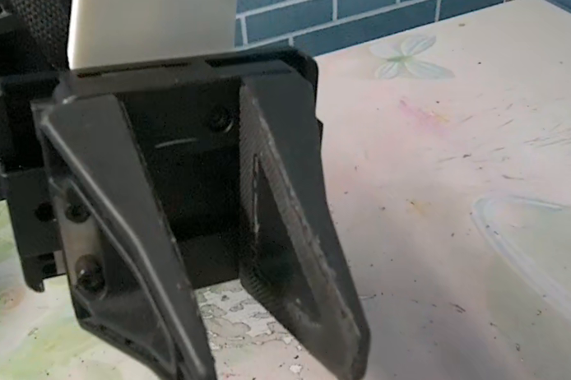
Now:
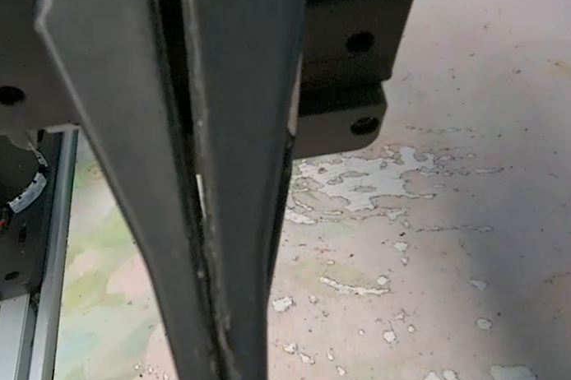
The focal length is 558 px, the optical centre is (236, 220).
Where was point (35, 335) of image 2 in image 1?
out of view
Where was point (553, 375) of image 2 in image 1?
out of view
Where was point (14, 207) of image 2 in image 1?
out of view
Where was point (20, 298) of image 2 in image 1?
out of view
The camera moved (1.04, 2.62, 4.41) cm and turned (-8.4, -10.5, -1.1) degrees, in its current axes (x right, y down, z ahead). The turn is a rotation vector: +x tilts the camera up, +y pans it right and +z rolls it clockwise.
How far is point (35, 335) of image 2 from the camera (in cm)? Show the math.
Match in image 1: out of view, so can't triangulate
Depth ≈ 36.8 cm
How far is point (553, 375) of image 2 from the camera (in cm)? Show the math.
Match in image 1: out of view, so can't triangulate
Depth ≈ 26.8 cm
